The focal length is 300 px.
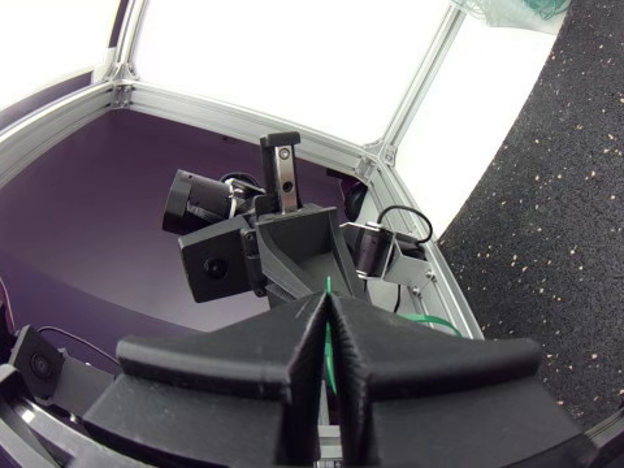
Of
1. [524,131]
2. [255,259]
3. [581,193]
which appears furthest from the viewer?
[524,131]

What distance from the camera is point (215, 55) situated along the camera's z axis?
1.970 ft

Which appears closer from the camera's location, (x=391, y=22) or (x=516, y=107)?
(x=516, y=107)

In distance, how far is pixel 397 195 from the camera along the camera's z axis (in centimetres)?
60.3

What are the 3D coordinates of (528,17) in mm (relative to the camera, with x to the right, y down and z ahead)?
(323, -327, 263)

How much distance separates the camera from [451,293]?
0.379 metres

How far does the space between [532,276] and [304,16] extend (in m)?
0.688

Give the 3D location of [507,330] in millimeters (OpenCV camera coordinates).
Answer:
(233, 121, 287)

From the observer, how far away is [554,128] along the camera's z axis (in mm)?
265

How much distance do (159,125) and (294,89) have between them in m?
2.081

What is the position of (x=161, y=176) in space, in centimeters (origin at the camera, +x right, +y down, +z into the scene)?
(-103.9, -38.3, 182.3)

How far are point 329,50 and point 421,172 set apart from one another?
368mm

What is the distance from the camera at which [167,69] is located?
605mm

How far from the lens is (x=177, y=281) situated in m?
1.391

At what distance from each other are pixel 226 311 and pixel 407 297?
3.605 ft

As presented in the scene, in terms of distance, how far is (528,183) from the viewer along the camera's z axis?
0.304 meters

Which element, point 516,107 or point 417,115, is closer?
point 516,107

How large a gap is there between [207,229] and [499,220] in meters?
0.360

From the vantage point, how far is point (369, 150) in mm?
746

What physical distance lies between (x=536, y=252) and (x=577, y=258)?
0.198 ft

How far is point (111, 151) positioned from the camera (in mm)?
1724

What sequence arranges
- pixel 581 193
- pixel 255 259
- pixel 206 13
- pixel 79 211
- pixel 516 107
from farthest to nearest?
1. pixel 79 211
2. pixel 206 13
3. pixel 516 107
4. pixel 581 193
5. pixel 255 259

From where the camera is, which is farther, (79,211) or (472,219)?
(79,211)
